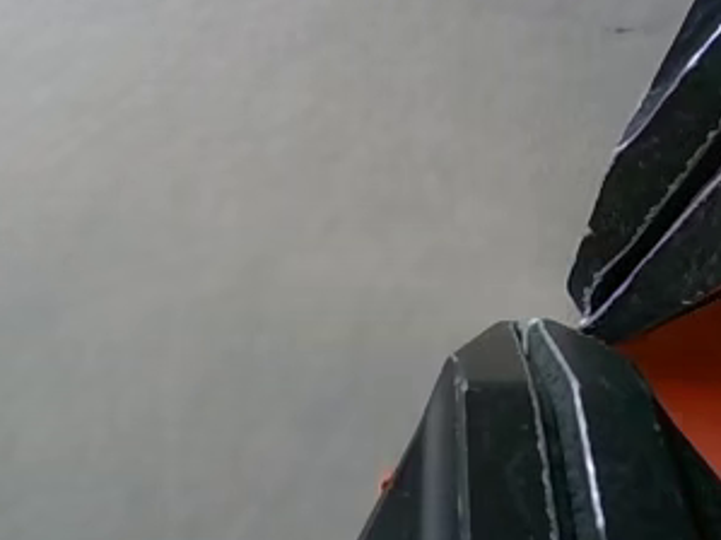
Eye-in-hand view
Farther one, the spot at pixel <300, 39> or the spot at pixel <620, 239>?
Answer:
The spot at pixel <300, 39>
So how much further back is the spot at pixel <196, 182> than the spot at pixel <698, 524>, then (cm)?
Answer:
5.7 centimeters
Is the spot at pixel <469, 507> nearer the camera than the spot at pixel <379, 254>, or is it the reverse?
Answer:
The spot at pixel <469, 507>
What's the camera depth reading for the spot at pixel <119, 355> (cm)?
Answer:
11.1 centimeters
Can you estimate how far the spot at pixel <698, 524> is from the spot at pixel <196, 182> (cm)?
Answer:
7.7 centimeters
need distance the spot at pixel <300, 39> to the spot at pixel <119, 355>
(Unit: cm)
Answer:
4.8 centimeters
